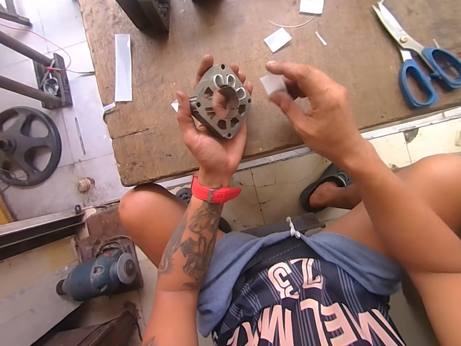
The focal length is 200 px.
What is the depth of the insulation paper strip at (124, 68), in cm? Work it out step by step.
Edges: (123, 33), (123, 101)
Actual size: about 12.1 cm
Size in the image = 101 - 33 = 68 px
Depth = focal length * actual size / size in the image = 200 * 12.1 / 68 = 35.6 cm
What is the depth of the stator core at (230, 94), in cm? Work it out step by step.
Edges: (199, 80), (245, 120)
Actual size: about 8.6 cm
Size in the image = sqrt((245 - 199)^2 + (120 - 80)^2) = 61 px
Depth = focal length * actual size / size in the image = 200 * 8.6 / 61 = 28.2 cm
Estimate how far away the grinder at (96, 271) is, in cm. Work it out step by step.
Edges: (57, 294), (136, 260)
Actual size: about 33.1 cm
Size in the image = sqrt((136 - 57)^2 + (294 - 260)^2) = 86 px
Depth = focal length * actual size / size in the image = 200 * 33.1 / 86 = 77.0 cm
